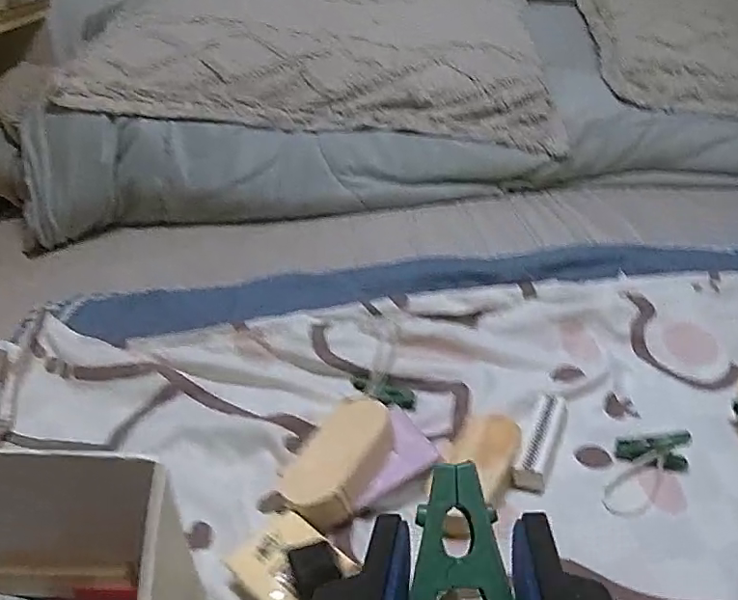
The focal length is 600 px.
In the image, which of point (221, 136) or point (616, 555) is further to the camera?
point (221, 136)

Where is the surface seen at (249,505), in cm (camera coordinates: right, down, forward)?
(-8.0, 13.0, 36.2)

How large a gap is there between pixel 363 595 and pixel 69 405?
411 millimetres

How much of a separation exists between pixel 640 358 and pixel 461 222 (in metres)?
0.32

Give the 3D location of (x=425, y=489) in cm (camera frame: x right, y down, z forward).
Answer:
(3.3, 11.4, 34.3)

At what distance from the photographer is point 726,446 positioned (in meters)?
0.36

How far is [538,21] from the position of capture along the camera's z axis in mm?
954

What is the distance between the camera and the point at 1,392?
1.362ft

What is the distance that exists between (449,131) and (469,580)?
714 millimetres

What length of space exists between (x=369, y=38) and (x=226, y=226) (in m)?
0.34

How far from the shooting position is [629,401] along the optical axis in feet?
1.33

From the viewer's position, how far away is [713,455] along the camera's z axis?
0.35 m

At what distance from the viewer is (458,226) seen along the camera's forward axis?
0.70 meters

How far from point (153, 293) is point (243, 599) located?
0.35m

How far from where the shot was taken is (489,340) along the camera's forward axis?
18.08 inches

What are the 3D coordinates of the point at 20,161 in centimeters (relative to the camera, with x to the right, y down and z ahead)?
(-50.3, -21.2, 73.1)

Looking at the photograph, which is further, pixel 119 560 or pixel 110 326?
pixel 110 326

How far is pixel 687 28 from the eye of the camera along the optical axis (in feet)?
2.65

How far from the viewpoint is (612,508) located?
32.9 cm

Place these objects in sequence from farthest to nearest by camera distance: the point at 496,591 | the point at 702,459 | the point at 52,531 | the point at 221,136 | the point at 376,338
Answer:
1. the point at 221,136
2. the point at 376,338
3. the point at 702,459
4. the point at 52,531
5. the point at 496,591

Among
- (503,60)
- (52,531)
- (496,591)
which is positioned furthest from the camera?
(503,60)

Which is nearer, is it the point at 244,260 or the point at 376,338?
the point at 376,338

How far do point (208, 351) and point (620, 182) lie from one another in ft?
2.06
